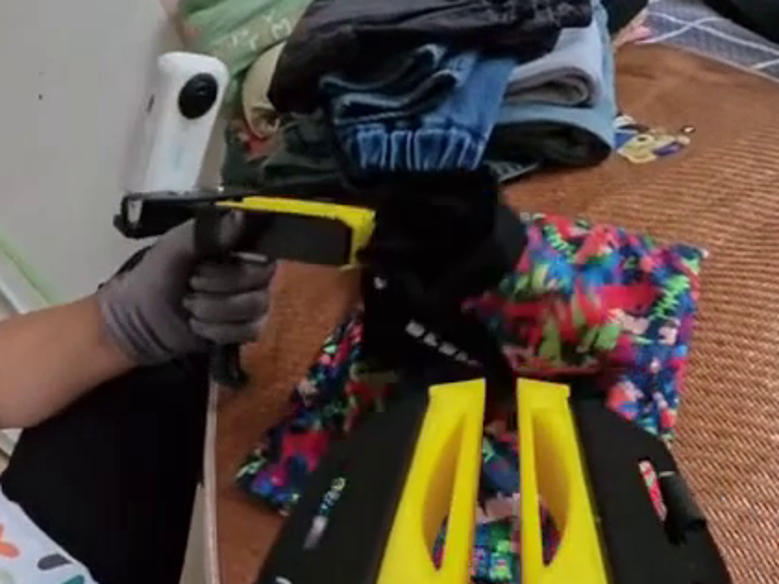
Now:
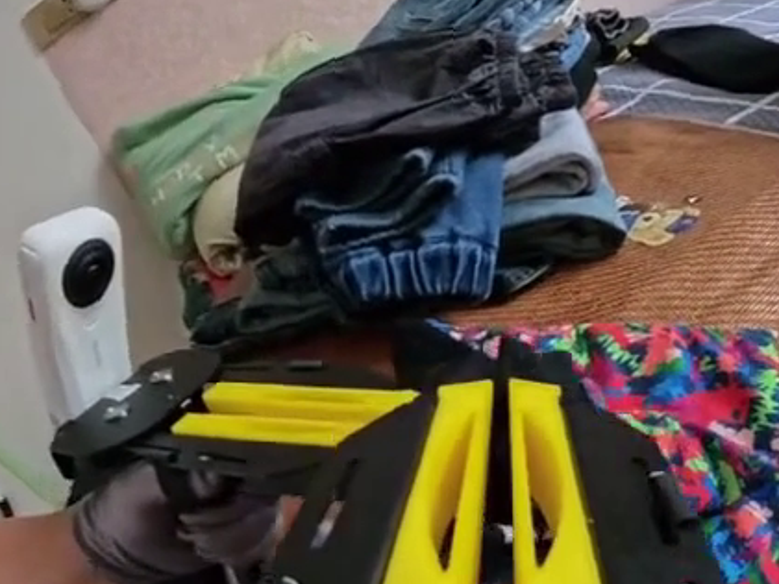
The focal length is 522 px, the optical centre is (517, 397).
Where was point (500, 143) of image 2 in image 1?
[512, 49]
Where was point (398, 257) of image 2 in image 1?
[398, 135]
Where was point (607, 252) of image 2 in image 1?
[593, 162]
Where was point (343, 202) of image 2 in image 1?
[361, 82]
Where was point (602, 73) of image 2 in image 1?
[655, 0]
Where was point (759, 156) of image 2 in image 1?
[766, 102]
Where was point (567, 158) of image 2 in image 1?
[571, 71]
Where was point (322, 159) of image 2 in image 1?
[347, 44]
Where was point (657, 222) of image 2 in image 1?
[649, 144]
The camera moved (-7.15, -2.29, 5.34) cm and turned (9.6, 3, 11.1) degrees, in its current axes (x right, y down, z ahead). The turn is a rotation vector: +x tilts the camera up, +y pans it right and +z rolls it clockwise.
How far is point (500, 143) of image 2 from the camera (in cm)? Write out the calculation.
Match in image 1: (512, 49)
Lens distortion: too large to triangulate
Depth ≈ 43.2 cm
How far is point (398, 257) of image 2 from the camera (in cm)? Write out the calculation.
Match in image 1: (398, 135)
Lens distortion: too large to triangulate
Depth ≈ 39.5 cm
